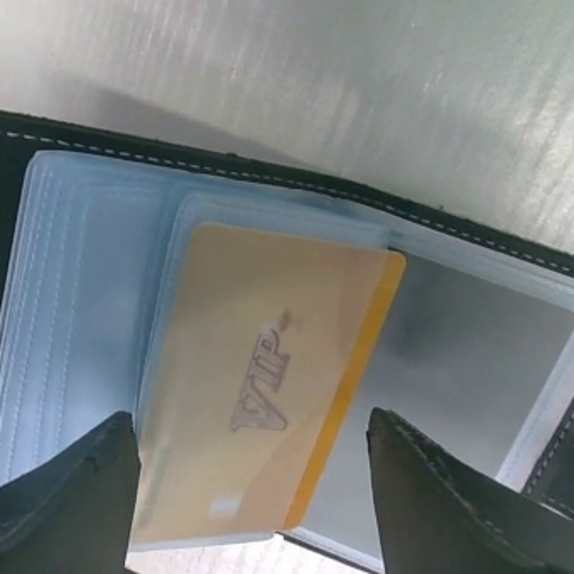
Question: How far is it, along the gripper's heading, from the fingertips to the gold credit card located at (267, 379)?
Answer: Projected onto the approach axis, the distance from the fingertips to the gold credit card located at (267, 379) comes to 0.007 meters.

